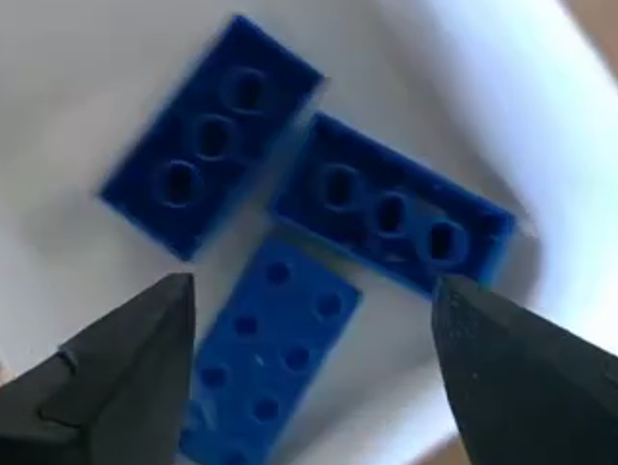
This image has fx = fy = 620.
> Project the centers of the blue brick @ [363, 198] and the blue block @ [179, 181] onto the image's horizontal axis. Which end of the resulting interval, right or left, comes from the blue block @ [179, 181]?
left
> To approach the blue block @ [179, 181] from the side facing the blue brick @ [363, 198], do I come in from the right or left, in the camera view?
right
